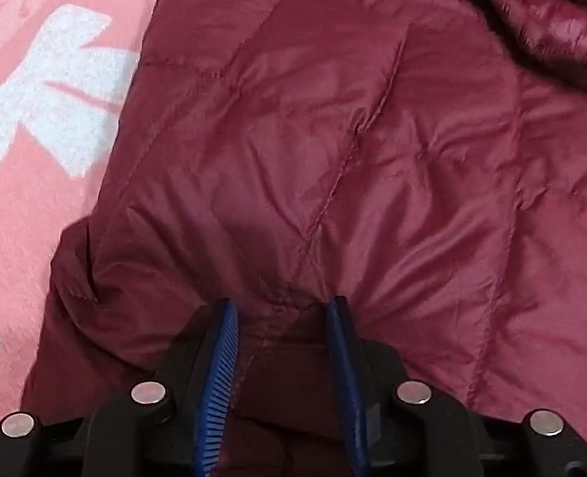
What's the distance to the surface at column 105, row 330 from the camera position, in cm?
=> 12.0 centimetres.
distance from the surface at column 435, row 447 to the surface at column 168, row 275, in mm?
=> 91 millimetres.
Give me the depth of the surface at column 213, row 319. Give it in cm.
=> 10.5 centimetres.
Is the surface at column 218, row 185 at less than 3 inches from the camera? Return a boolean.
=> False
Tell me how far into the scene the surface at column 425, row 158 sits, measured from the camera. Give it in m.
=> 0.139 metres.
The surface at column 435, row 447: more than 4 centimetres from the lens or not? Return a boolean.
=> True
